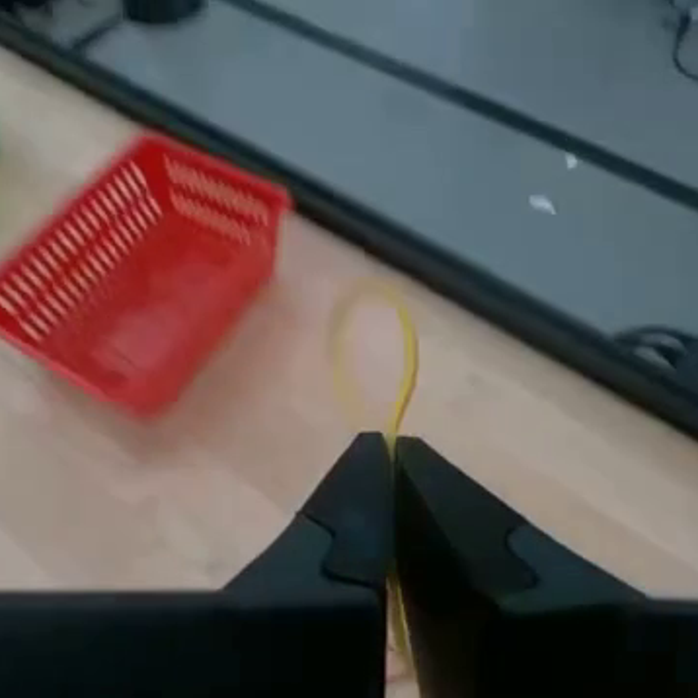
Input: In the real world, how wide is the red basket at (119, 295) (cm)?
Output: 15.3 cm.
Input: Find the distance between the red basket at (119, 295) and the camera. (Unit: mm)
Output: 387 mm.
